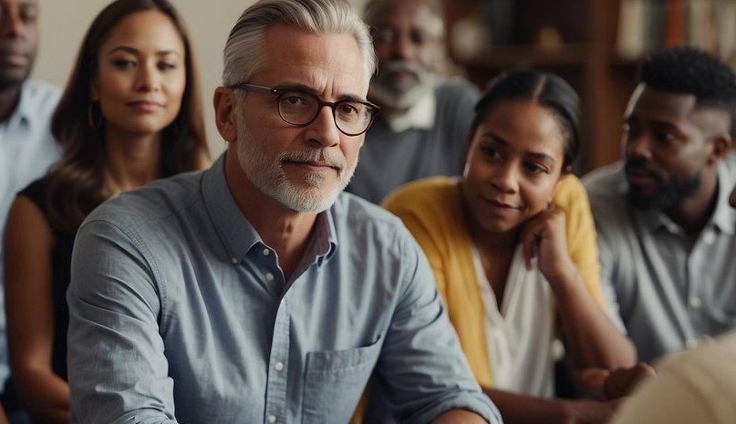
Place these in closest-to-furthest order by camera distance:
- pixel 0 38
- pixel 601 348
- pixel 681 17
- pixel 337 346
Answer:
1. pixel 337 346
2. pixel 601 348
3. pixel 0 38
4. pixel 681 17

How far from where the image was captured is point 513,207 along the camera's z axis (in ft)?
8.04

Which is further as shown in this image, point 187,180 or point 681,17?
point 681,17

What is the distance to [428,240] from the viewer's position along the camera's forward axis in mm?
2465

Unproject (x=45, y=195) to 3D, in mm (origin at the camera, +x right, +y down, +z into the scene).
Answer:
(-686, -35, 2432)

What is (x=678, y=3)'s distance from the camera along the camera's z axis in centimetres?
552

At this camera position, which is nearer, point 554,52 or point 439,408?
point 439,408

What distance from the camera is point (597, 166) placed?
5846 mm

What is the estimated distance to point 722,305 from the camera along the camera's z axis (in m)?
2.90

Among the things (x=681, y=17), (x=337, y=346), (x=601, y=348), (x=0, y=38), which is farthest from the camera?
(x=681, y=17)

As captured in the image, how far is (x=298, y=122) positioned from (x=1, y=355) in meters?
1.32

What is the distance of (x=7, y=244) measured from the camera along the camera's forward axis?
7.85 ft

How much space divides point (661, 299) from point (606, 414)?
0.62m

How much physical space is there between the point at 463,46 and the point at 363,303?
14.9 ft

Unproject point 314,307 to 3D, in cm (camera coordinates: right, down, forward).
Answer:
(-9, 16, 194)

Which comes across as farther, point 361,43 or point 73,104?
point 73,104

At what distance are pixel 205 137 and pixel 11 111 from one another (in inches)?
30.1

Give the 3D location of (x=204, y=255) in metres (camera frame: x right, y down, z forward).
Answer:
(-0.27, 0.07, 1.88)

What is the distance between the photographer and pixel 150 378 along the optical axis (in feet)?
5.63

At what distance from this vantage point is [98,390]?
5.54ft

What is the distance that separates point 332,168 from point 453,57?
4601mm

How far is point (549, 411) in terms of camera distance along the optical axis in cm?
233

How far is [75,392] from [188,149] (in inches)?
40.9
